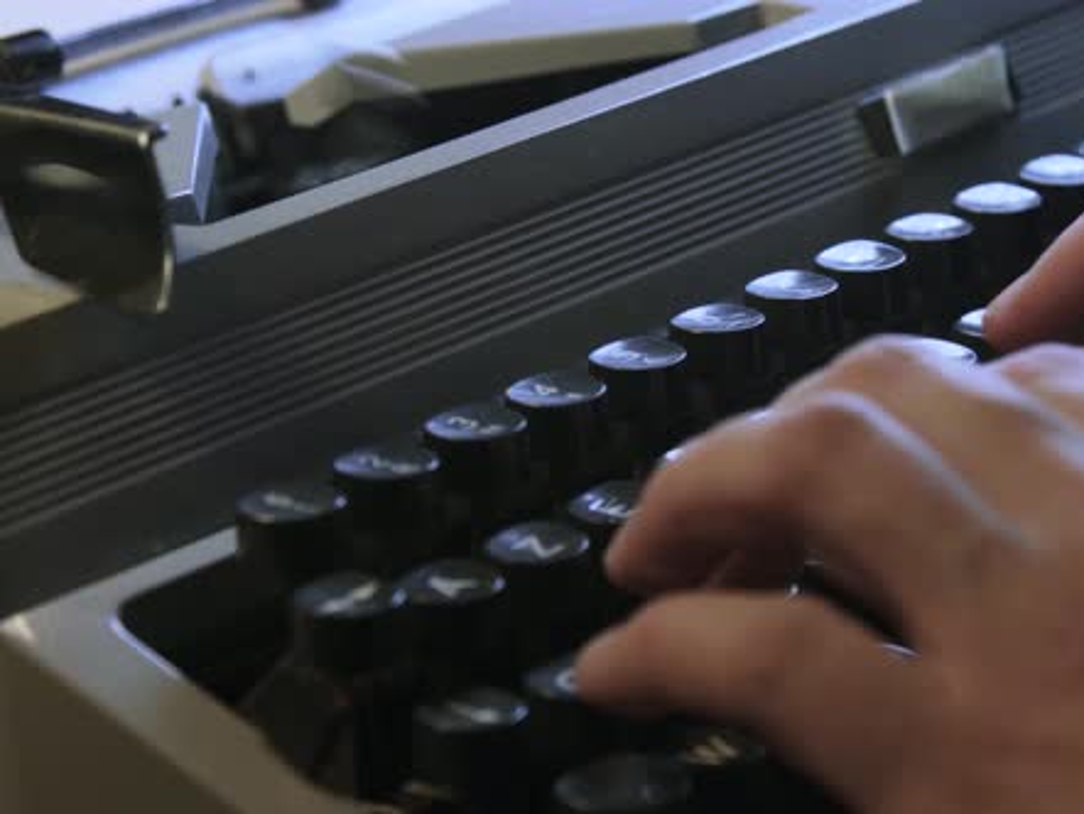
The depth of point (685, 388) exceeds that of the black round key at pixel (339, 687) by 60 mm.
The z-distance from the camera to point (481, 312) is 456 mm.
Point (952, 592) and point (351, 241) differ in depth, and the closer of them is point (952, 592).
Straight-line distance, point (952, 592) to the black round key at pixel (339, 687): 81 mm.
